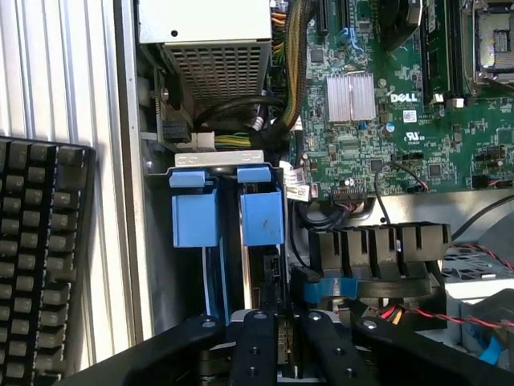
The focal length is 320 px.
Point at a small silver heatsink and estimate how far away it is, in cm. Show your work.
Pixel: (350, 92)
Endpoints: (326, 99), (374, 95)
Apparent size = sqrt((374 - 326)^2 + (99 - 95)^2) = 48 px
Actual size: about 4.5 cm
Depth = focal length * actual size / apparent size = 320 * 4.5 / 48 = 30.0 cm
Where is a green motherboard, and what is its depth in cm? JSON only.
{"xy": [458, 146], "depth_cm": 30.7}
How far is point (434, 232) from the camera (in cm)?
22.9
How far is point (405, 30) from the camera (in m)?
0.243
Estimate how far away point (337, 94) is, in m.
0.291
